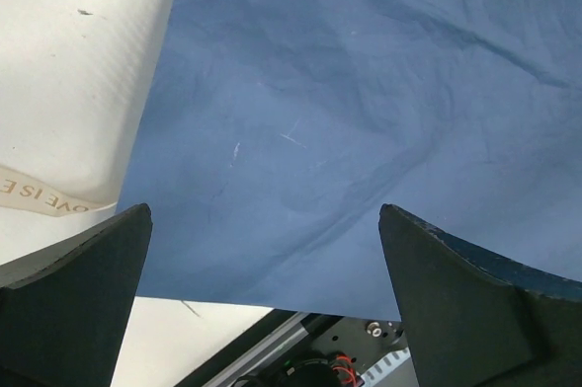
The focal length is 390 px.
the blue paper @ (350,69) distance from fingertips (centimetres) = 18
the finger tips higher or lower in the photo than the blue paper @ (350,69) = lower
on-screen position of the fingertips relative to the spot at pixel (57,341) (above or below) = above
